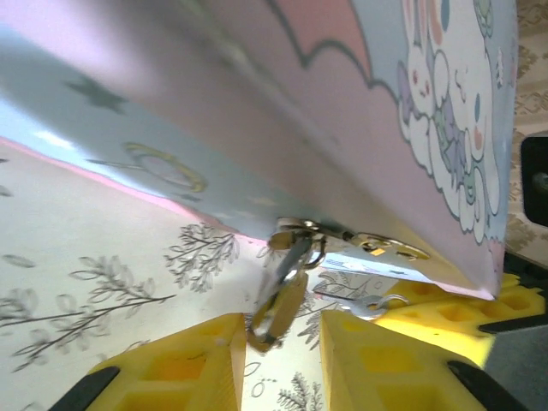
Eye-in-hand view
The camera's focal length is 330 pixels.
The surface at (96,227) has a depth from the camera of 0.087 m.
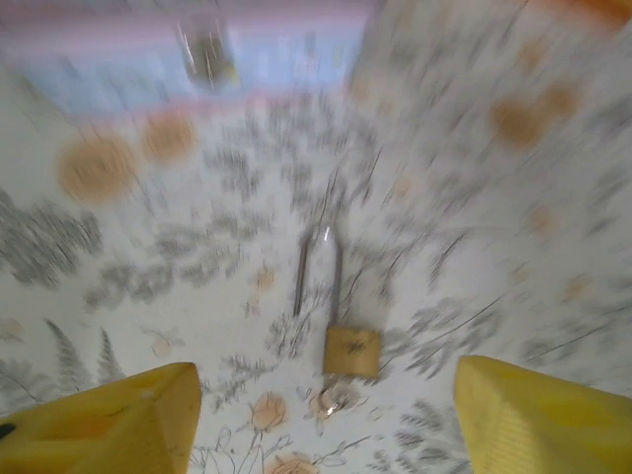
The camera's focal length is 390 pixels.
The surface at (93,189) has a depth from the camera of 0.211 m.
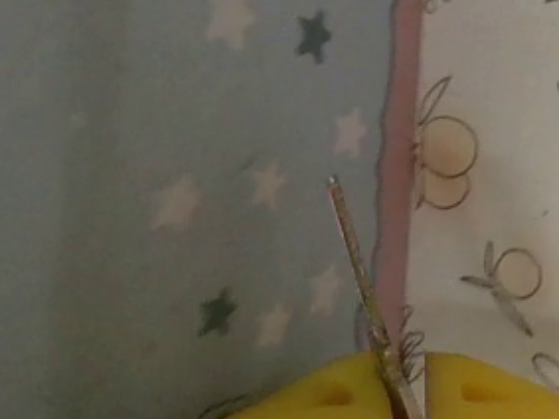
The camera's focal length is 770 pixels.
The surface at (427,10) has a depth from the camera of 0.111 m.
